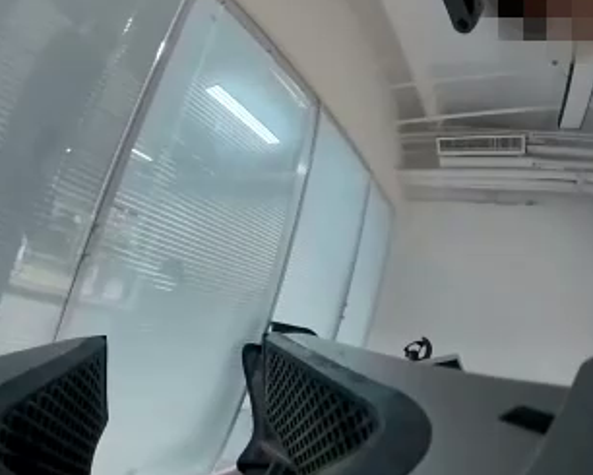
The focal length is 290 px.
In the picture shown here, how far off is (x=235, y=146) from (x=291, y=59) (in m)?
0.647

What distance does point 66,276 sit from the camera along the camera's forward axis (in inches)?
24.56

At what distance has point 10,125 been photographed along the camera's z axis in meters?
0.432

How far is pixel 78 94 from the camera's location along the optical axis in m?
0.566

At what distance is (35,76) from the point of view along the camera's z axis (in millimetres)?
456

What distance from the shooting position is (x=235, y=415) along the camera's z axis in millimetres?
1428

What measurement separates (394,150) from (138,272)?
114.57 inches

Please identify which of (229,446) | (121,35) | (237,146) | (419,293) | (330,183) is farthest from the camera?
(419,293)

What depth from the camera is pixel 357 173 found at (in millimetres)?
2273

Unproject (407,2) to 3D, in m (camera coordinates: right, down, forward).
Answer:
(0.908, -1.547, 1.766)

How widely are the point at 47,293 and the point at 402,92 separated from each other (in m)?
3.216

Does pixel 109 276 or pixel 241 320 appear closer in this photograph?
pixel 109 276

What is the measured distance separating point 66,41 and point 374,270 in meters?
2.885

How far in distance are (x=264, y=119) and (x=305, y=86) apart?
0.447 metres

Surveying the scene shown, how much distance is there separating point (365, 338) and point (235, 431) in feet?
6.322

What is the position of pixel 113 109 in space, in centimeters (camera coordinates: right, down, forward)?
(-49.8, -36.7, 66.3)

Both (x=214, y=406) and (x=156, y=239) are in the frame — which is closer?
(x=156, y=239)

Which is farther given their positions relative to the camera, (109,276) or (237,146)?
(237,146)

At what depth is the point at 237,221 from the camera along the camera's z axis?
118.8 centimetres

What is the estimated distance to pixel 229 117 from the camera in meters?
1.070

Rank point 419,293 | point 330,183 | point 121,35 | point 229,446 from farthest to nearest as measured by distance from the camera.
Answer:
point 419,293
point 330,183
point 229,446
point 121,35

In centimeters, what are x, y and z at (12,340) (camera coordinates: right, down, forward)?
(-69.7, 31.0, 51.2)

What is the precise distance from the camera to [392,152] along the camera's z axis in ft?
9.929
